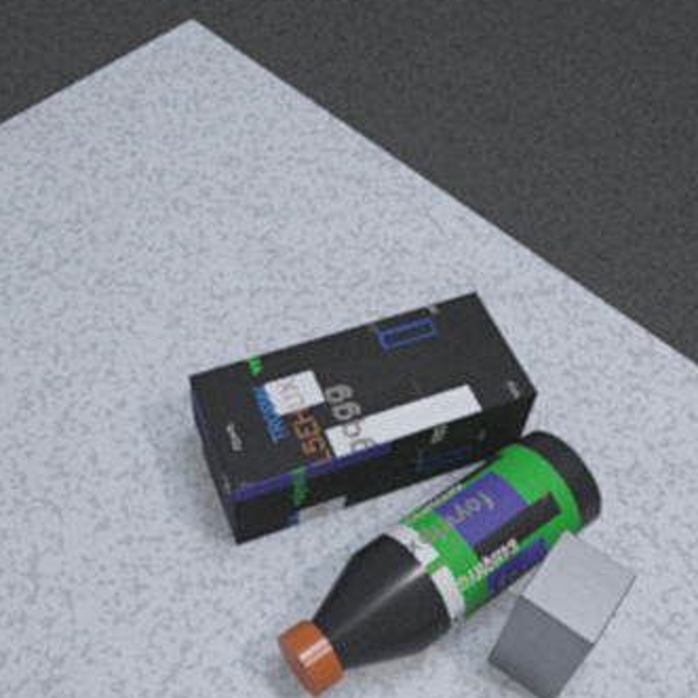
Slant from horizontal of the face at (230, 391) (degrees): 0
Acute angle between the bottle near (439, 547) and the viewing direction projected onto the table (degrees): 48
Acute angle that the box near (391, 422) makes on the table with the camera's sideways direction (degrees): 22
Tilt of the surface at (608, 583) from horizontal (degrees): 0
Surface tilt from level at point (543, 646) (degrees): 90
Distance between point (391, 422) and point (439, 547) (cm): 6
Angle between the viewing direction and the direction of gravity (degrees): 36
